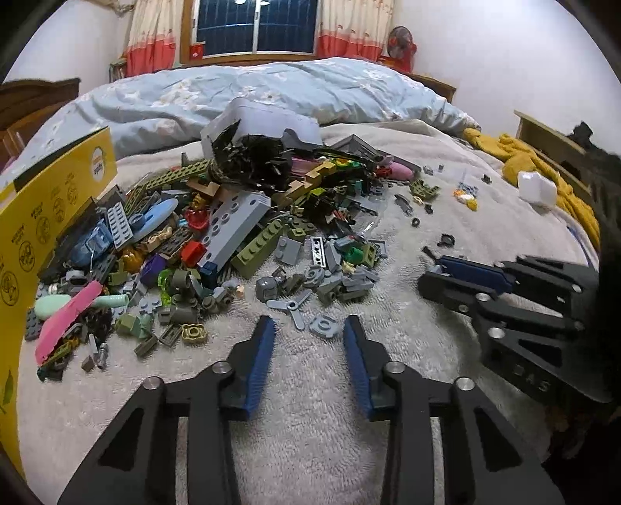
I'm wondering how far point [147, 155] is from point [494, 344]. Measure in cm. about 51.0 cm
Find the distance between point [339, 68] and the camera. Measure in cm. about 57.6 cm
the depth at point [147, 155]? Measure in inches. about 13.0 in
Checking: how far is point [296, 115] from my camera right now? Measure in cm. about 21.6 cm
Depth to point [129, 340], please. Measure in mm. about 101 mm
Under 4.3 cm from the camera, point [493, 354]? no
